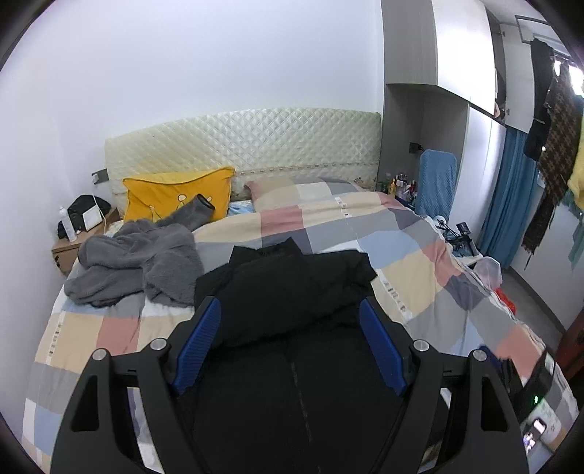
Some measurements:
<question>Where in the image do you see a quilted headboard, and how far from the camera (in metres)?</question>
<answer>(248, 142), 1.139m</answer>
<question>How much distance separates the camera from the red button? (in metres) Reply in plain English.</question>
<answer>I don't see a red button.</answer>
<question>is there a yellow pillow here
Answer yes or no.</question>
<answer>Yes.</answer>
